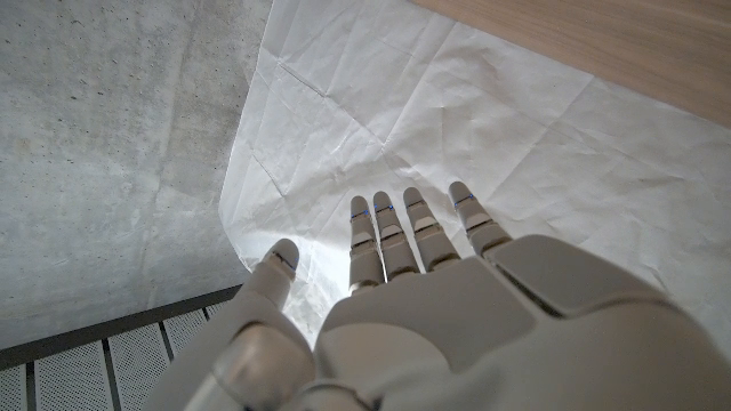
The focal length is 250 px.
Of the two, pixel (x=415, y=75) and pixel (x=127, y=284), the one nearest the camera is pixel (x=415, y=75).
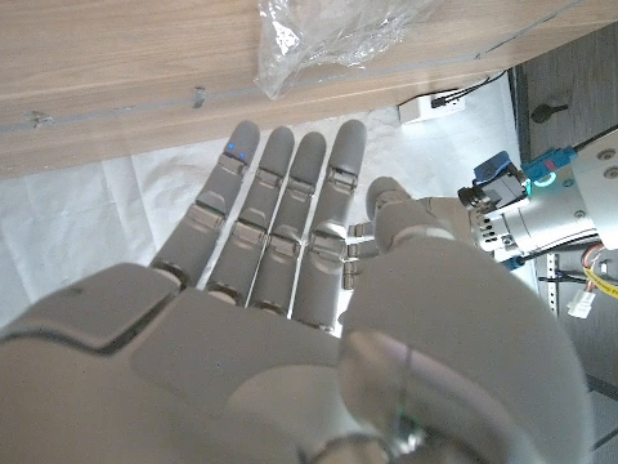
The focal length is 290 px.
Of the two, pixel (x=242, y=110) and pixel (x=598, y=348), the one nearest the camera is pixel (x=242, y=110).
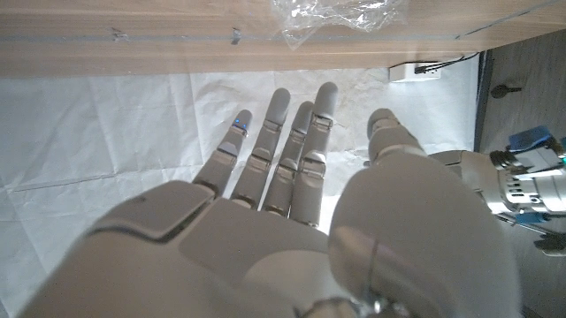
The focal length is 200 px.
Of the two, pixel (x=304, y=96) and pixel (x=334, y=20), the one nearest the camera is pixel (x=334, y=20).
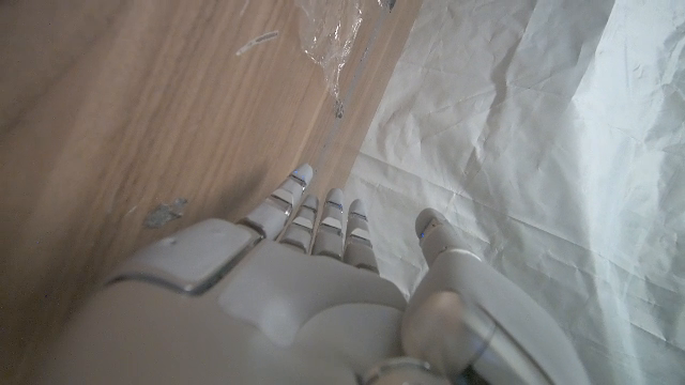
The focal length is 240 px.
Of the two, pixel (x=381, y=101) and pixel (x=575, y=179), the one nearest the camera is pixel (x=575, y=179).
